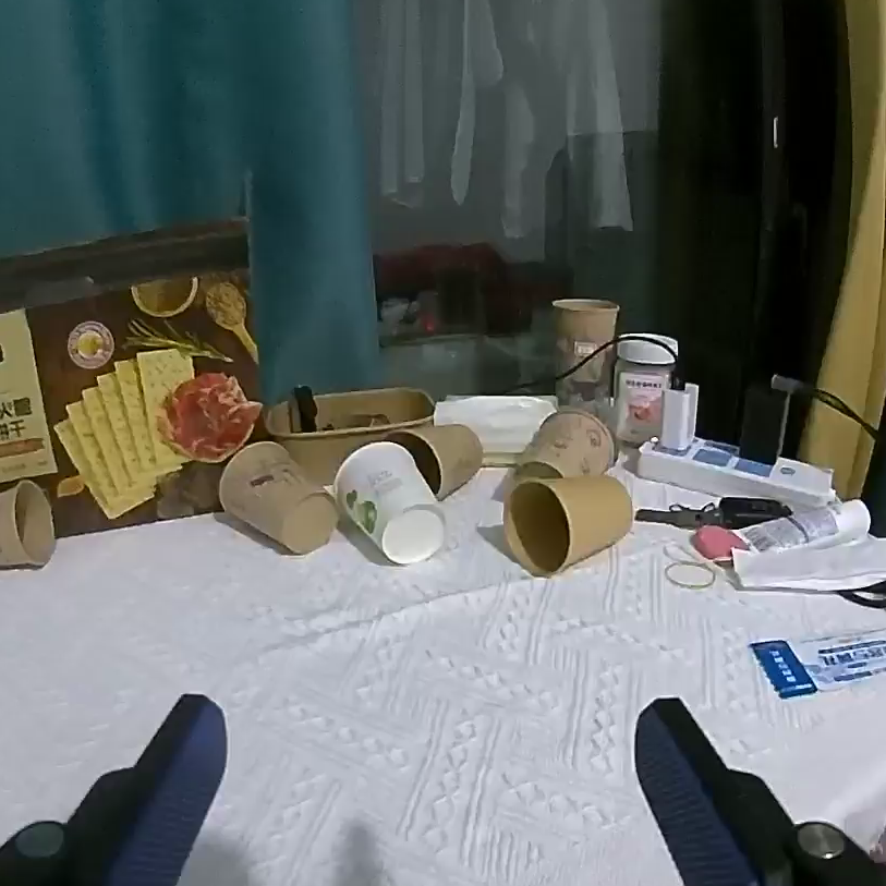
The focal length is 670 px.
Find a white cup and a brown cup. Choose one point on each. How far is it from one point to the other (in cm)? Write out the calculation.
White cup: at (390, 505), depth ~ 49.7 cm
Brown cup: at (278, 496), depth ~ 51.8 cm
Difference in the image plane ~ 9.0 cm
Depth difference = 51.8 - 49.7 = 2.1 cm
Straight-line distance = sqrt(difference in the image plane**2 + depth difference**2) = sqrt(9.0**2 + 2.1**2) = 9.2 cm
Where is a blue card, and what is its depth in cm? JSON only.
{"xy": [826, 663], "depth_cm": 37.8}
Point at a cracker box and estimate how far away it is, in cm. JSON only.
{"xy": [90, 407], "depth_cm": 53.0}
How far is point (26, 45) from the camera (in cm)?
43.9
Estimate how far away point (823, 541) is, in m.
0.48
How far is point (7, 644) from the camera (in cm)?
42.1
